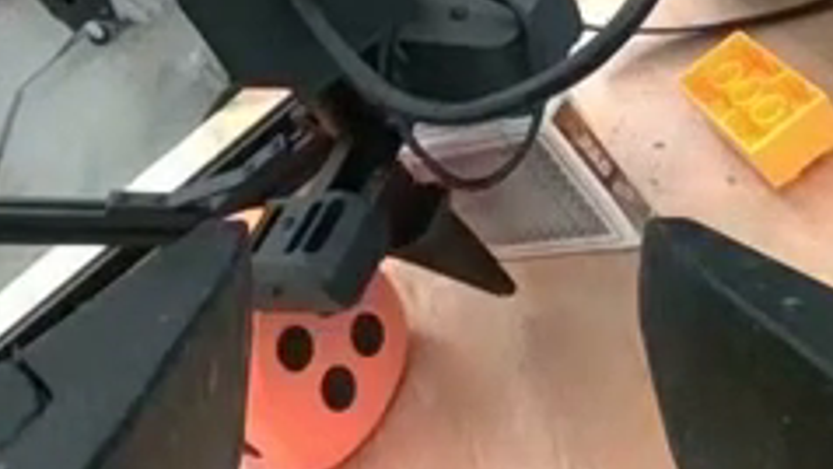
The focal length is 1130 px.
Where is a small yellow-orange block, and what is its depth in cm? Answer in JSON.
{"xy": [768, 110], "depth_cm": 39.3}
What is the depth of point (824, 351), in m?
0.074
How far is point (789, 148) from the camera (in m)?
0.380
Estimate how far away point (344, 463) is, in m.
0.440
